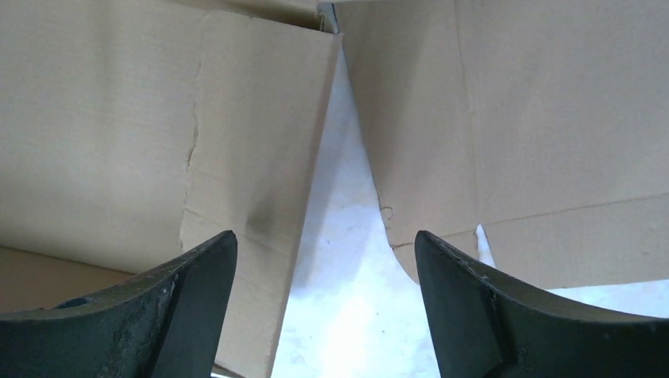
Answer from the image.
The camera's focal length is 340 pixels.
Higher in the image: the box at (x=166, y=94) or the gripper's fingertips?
The box at (x=166, y=94).
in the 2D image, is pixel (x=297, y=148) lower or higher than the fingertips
Higher.
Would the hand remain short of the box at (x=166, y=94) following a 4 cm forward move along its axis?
Yes.
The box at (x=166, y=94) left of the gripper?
Yes.
